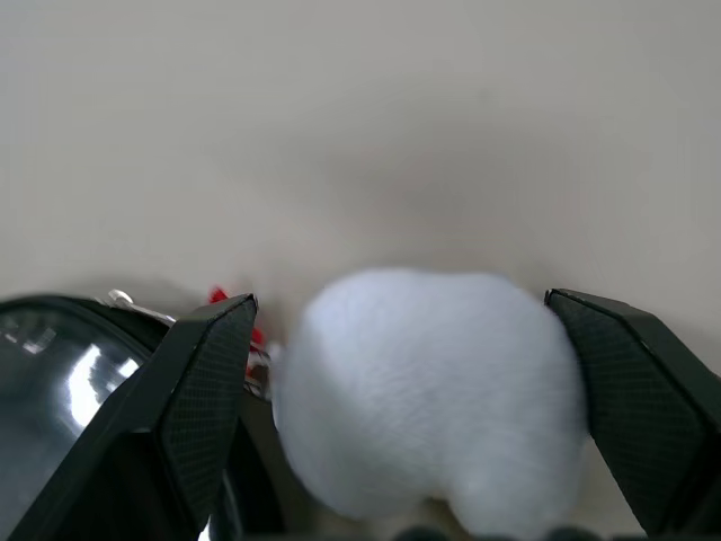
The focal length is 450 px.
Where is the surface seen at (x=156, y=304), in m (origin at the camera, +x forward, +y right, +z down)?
(0.128, -0.057, 0.010)

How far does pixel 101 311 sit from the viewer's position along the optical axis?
11.4 centimetres

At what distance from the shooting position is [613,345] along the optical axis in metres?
0.075

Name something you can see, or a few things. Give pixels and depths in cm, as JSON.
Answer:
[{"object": "white fluffy ball charm", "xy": [429, 395], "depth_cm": 7.8}]

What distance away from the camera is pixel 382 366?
0.080 metres

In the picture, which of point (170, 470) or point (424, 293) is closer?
point (170, 470)

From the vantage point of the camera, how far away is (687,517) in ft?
0.204

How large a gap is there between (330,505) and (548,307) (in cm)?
6.1

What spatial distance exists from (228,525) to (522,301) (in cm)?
7.9

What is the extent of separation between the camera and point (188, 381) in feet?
0.214

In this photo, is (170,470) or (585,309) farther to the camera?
(585,309)

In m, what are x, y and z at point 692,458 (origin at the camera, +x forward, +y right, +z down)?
(0.060, 0.046, 0.026)

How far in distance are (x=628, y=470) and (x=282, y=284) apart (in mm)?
84

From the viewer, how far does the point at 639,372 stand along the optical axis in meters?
0.069

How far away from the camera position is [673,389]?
6.3 cm

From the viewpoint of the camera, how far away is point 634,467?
0.229 ft
